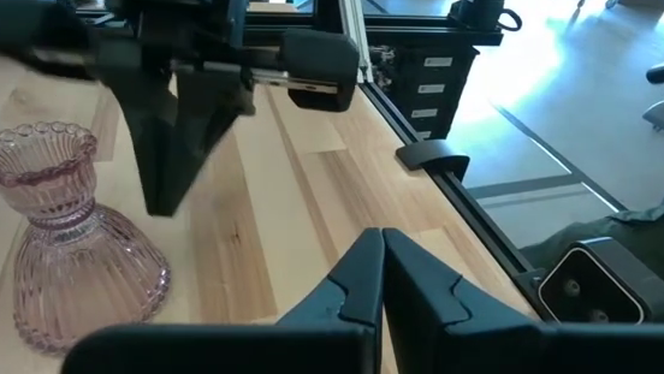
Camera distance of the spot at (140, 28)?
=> Close to 17.6 centimetres.
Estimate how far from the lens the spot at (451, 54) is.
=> 57.6 centimetres from the camera.
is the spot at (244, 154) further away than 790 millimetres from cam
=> nope
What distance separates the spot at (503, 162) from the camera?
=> Roughly 191.1 centimetres.
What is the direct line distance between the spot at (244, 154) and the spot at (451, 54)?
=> The distance is about 40.0 centimetres.
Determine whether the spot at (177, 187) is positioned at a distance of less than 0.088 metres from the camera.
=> nope
